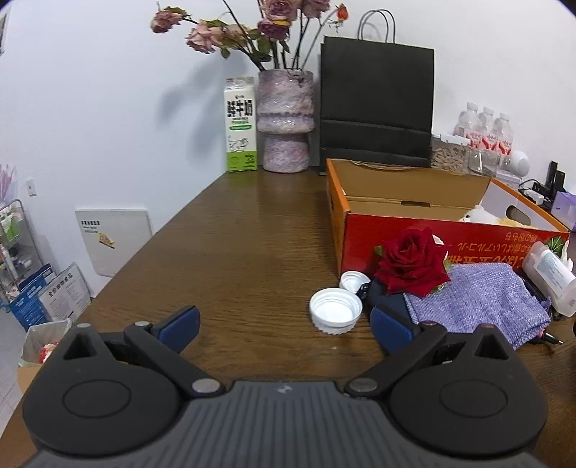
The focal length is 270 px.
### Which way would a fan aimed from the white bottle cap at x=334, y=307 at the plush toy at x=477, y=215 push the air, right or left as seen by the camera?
right

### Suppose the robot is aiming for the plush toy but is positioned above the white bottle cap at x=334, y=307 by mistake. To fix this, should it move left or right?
right

